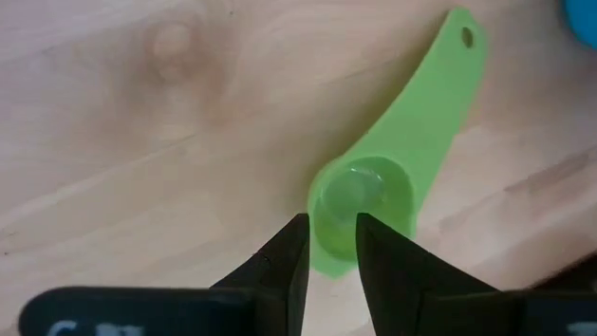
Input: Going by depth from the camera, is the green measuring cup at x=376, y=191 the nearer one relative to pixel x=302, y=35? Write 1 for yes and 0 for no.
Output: 0
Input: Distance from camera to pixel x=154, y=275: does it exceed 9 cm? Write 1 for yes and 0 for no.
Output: 1
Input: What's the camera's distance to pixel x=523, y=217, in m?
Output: about 0.203 m
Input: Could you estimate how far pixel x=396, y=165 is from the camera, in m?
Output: about 0.142 m
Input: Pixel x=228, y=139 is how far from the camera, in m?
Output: about 0.137 m
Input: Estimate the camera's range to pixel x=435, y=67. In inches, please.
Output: about 5.5 in
